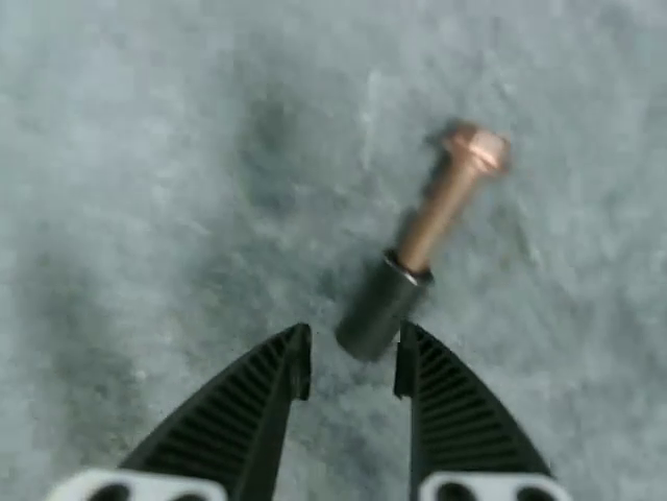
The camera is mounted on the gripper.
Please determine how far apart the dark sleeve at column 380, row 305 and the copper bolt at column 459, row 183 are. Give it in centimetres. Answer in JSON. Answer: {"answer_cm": 4.6}
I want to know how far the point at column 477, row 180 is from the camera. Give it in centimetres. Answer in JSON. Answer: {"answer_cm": 13.5}
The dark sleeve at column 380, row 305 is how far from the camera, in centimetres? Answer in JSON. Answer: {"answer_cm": 15.2}
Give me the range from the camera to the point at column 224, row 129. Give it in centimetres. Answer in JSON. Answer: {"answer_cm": 17.9}
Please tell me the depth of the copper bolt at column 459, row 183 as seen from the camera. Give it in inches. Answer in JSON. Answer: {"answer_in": 5.3}
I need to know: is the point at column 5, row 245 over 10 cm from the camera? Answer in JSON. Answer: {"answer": true}
